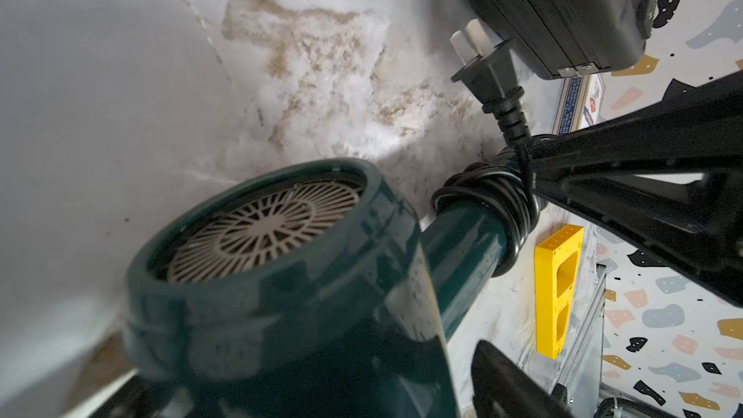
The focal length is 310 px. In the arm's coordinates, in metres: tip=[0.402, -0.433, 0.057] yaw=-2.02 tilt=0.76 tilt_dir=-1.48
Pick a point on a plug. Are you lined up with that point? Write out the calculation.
Plug: at (487, 69)
Spot straight below the gripper: (275, 315)
Offset right in the picture ≈ 0.084 m
Offset up in the picture ≈ 0.090 m
Picture right, in the arm's axes = (cos(yaw), sin(yaw)) = (cos(-2.02), sin(-2.02)) = (-0.434, -0.901)
Picture up, in the arm's axes = (-sin(yaw), cos(yaw)) = (0.901, -0.434)
Move = offset right × picture right + offset up × picture up = 0.084 × (-0.434, -0.901) + 0.090 × (0.901, -0.434) = (0.045, -0.115) m
Goal = tip + move = (0.402, -0.433) + (0.045, -0.115) = (0.447, -0.548) m
Distance to move = √(0.045² + (-0.115)²) = 0.123 m
Lined up (within 0.02 m)? 0.123 ≥ 0.02, so no
